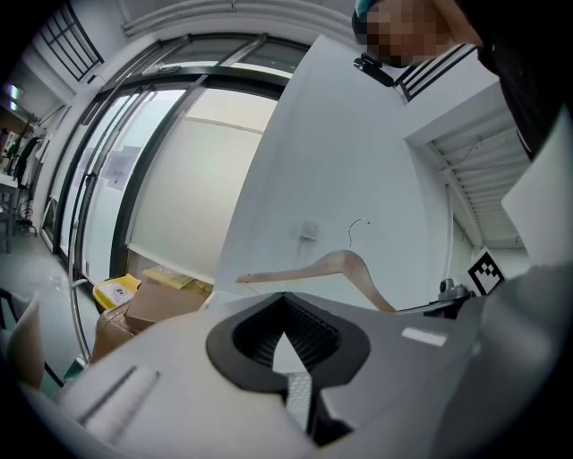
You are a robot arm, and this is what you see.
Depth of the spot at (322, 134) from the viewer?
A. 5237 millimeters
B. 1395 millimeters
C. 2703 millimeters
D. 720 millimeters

D. 720 millimeters

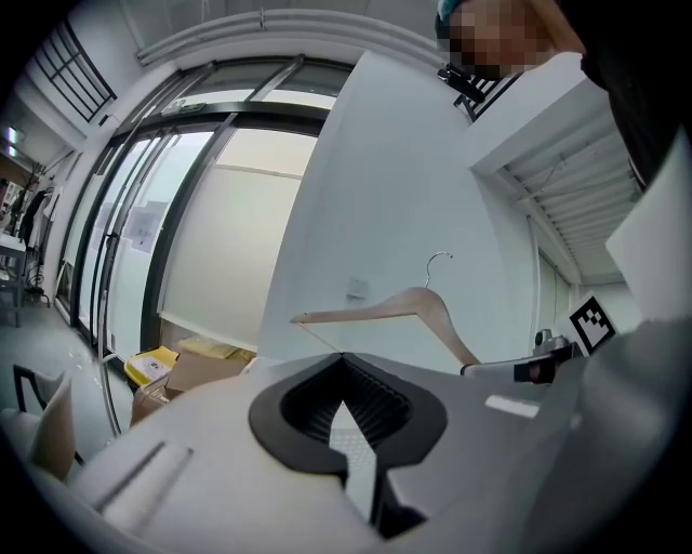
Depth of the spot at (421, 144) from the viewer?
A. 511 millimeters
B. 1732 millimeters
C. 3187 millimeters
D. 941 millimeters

D. 941 millimeters

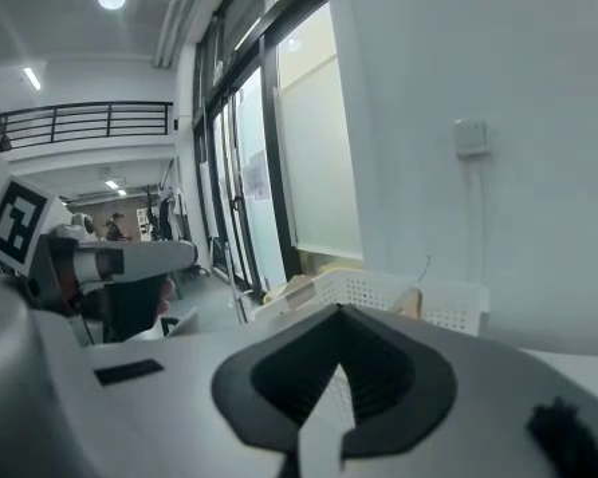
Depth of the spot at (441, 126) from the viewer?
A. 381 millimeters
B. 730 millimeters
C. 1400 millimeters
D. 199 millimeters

A. 381 millimeters

